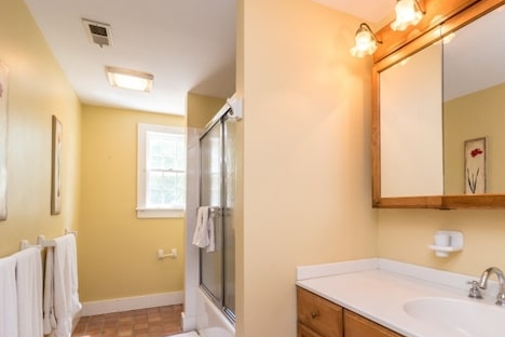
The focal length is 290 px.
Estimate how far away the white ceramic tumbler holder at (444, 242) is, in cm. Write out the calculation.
Edges: (429, 246), (463, 246)
Real size ~ 17.2 cm
Apparent size = 463 - 429 = 34 px
Depth = focal length * real size / apparent size = 290 * 17.2 / 34 = 146.7 cm
